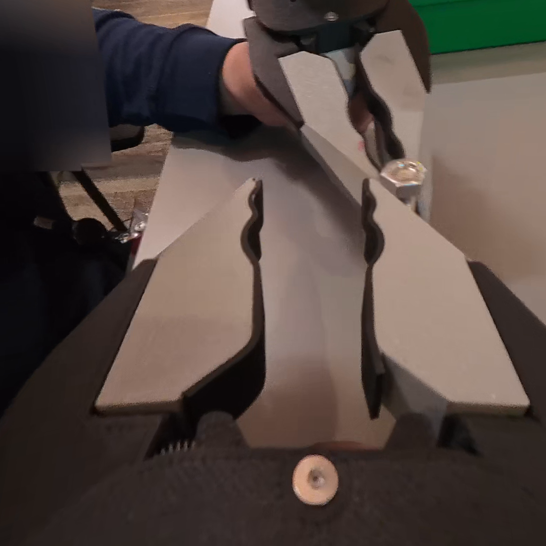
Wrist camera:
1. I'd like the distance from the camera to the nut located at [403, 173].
Around 0.144 m
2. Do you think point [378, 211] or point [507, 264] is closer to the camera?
Point [378, 211]
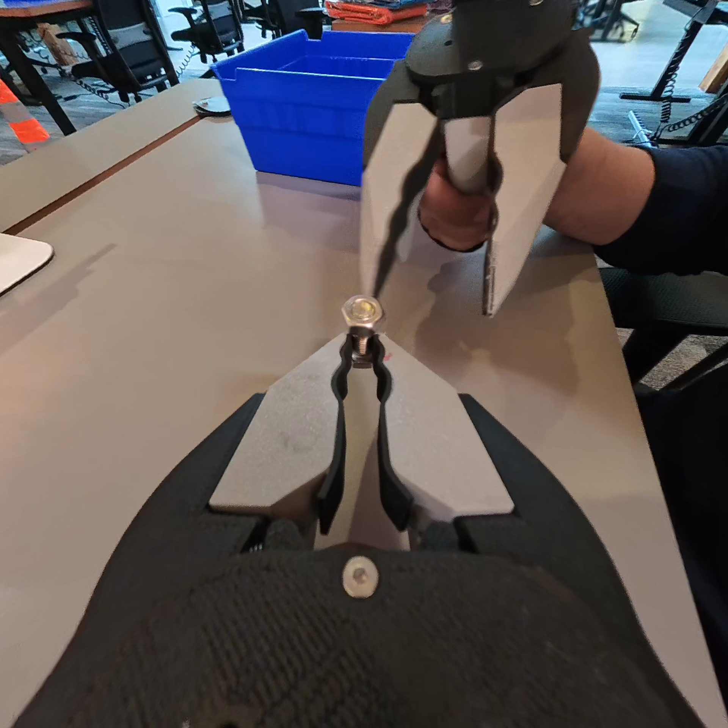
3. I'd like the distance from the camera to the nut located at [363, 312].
Around 0.126 m
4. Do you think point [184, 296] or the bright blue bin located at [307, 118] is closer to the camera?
Point [184, 296]
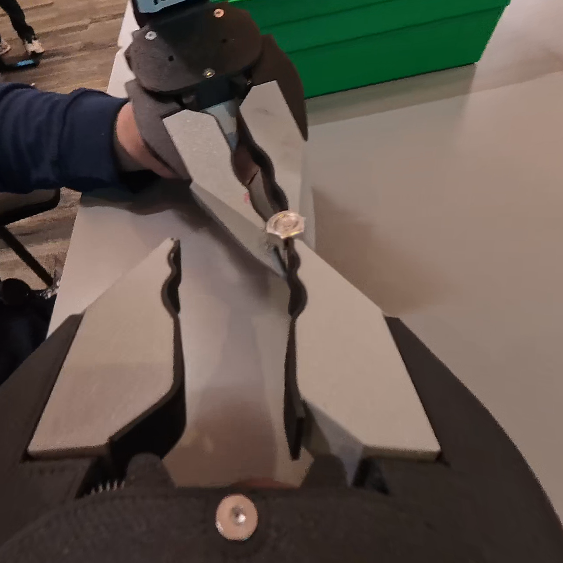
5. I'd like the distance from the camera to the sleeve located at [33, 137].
Around 0.283 m
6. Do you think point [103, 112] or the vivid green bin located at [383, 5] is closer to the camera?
Point [103, 112]
